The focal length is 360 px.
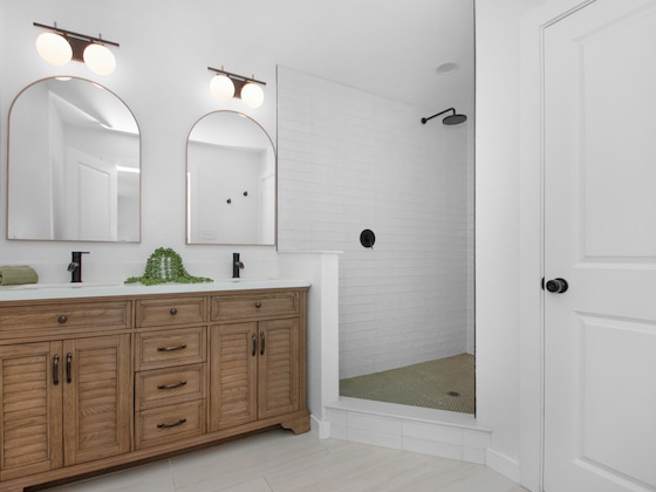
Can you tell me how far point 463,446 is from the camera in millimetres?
2101

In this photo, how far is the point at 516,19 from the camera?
1959 mm

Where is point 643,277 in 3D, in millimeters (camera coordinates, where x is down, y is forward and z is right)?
(126, 1449, 1272)

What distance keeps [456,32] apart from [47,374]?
3192 mm

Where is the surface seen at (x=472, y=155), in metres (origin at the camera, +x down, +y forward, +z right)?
(-1.00, 3.99, 1.60)

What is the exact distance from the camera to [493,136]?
206 centimetres

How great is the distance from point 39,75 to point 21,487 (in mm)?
2242

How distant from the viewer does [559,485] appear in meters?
1.70

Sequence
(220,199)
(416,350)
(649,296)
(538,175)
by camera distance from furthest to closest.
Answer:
1. (416,350)
2. (220,199)
3. (538,175)
4. (649,296)

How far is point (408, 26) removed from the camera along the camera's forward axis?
2477 mm

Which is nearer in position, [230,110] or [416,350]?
[230,110]

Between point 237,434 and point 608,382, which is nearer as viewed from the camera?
point 608,382

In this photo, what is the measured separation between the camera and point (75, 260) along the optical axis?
2168 mm

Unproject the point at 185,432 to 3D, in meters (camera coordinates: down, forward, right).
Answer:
(1.06, 2.05, -0.81)

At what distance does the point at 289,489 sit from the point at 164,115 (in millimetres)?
2463

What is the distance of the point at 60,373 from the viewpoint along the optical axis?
1.76 m

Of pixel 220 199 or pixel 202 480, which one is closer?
pixel 202 480

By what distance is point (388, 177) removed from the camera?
3.57 meters

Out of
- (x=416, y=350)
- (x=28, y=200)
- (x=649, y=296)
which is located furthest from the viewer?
(x=416, y=350)

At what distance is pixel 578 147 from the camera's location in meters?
1.67

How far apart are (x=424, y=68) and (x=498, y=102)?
1.18 metres

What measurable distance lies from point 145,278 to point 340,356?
1.77 metres

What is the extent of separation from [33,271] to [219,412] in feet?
4.41
